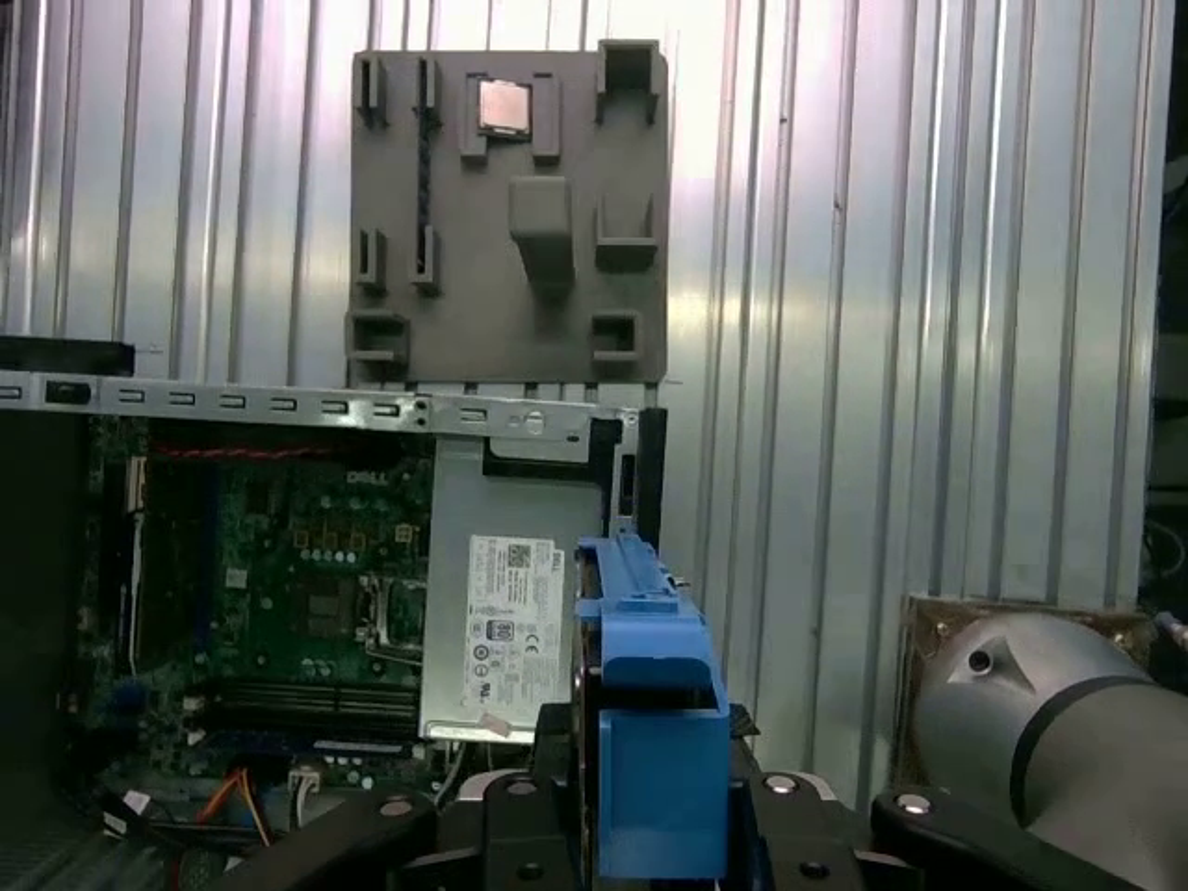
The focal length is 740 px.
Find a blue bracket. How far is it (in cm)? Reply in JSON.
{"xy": [661, 747], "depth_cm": 11.8}
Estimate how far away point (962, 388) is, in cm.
49.4
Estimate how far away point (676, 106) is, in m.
0.492
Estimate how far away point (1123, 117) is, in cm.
49.6
